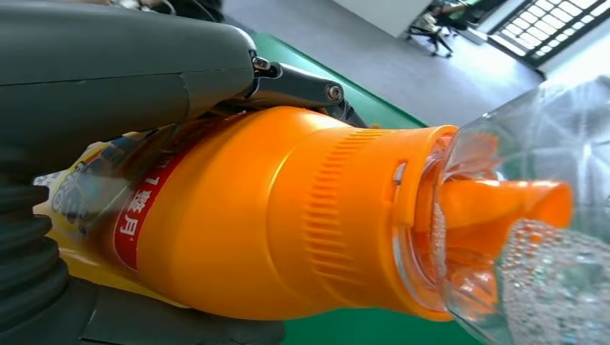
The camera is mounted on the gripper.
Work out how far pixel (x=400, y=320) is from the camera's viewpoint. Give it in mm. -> I'd estimate 321 millimeters.
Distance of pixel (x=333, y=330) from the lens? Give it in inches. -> Roughly 11.6 inches from the viewpoint.
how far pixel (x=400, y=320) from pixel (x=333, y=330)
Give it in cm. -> 7.6 centimeters
